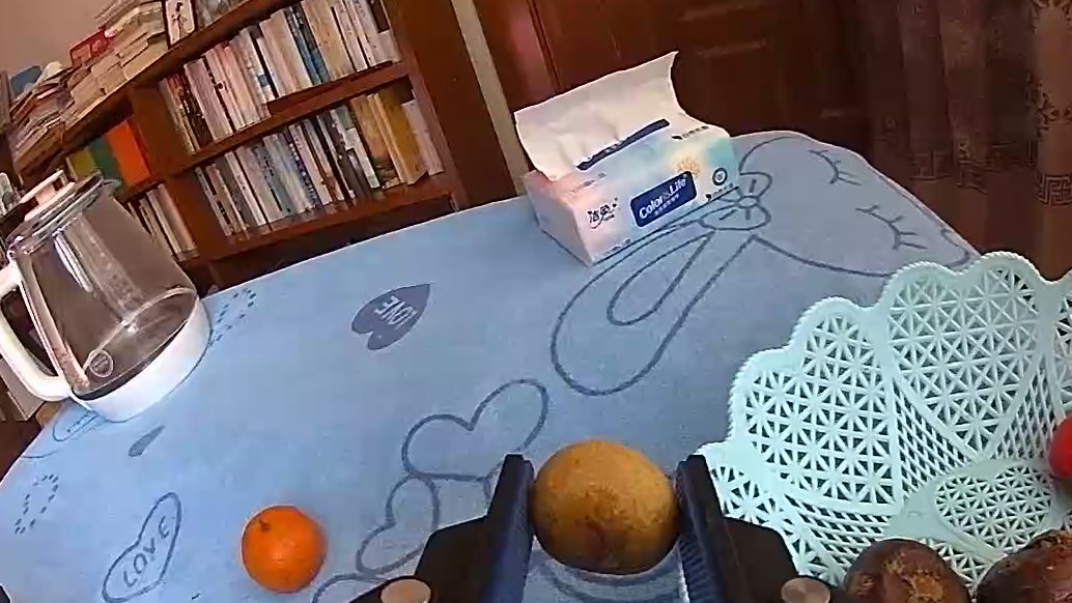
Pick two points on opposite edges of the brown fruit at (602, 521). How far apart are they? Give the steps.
Actual span ≈ 2.5 cm
Endpoints: (597, 573), (611, 442)
Apparent span = √((611 − 597)² + (573 − 442)²) = 132 px
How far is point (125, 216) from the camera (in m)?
0.425
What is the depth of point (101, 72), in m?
1.197
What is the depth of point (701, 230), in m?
0.406
